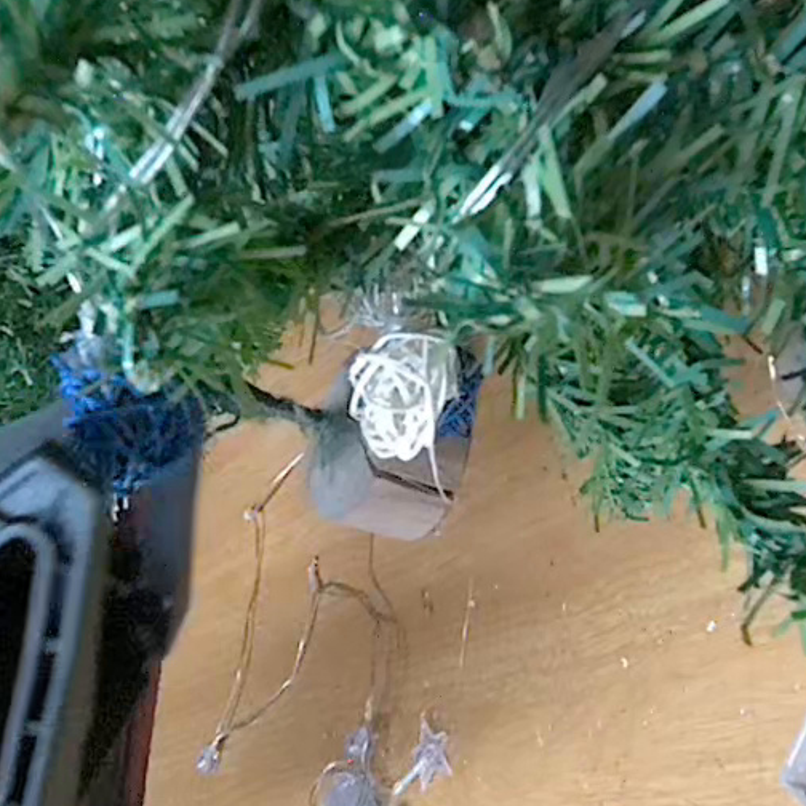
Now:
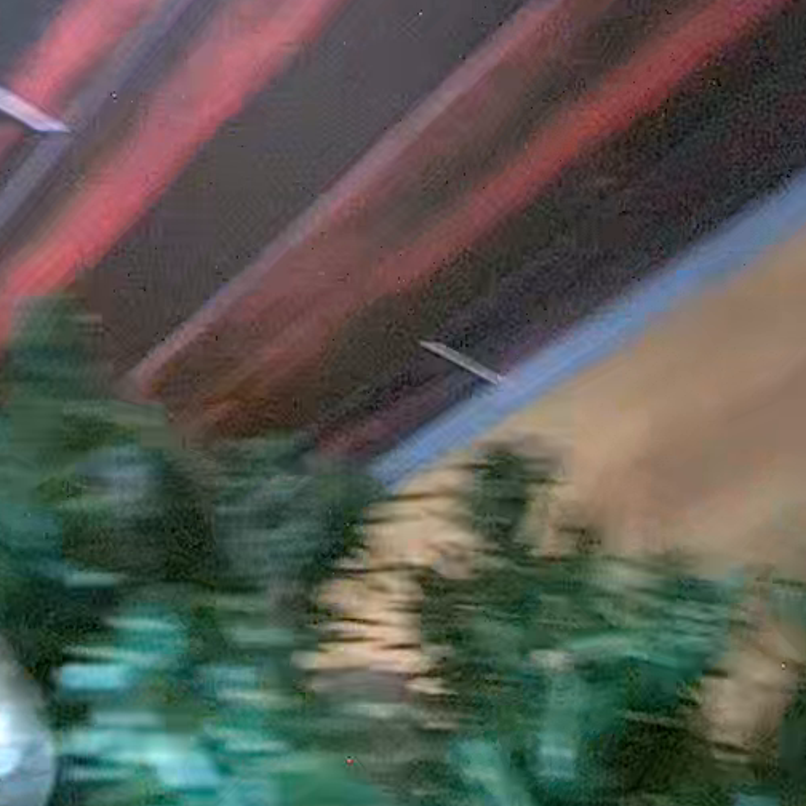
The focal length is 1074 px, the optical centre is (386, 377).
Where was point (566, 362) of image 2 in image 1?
out of view
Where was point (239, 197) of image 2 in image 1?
out of view
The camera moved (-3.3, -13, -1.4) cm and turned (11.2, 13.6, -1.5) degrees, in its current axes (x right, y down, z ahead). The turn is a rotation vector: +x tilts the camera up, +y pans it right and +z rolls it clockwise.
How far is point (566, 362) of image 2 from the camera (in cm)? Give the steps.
Match in image 1: out of view, so can't triangulate
Estimated depth ≈ 56.7 cm
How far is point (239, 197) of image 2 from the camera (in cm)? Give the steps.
Match in image 1: out of view, so can't triangulate
Estimated depth ≈ 49.8 cm
